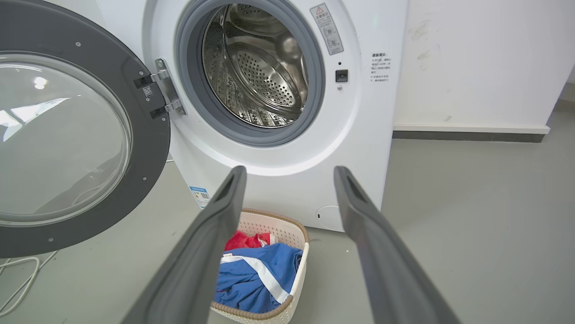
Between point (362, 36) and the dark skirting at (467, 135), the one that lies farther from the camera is the dark skirting at (467, 135).
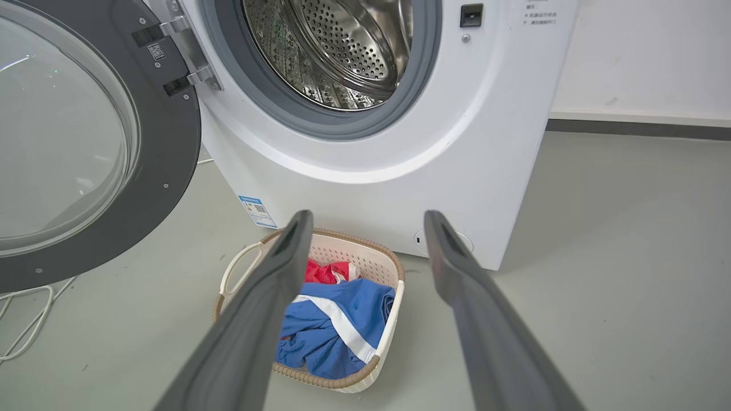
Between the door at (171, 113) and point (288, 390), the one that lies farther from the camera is point (288, 390).
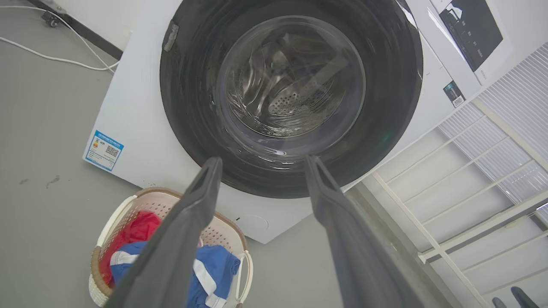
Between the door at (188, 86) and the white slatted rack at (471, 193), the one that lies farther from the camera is the white slatted rack.
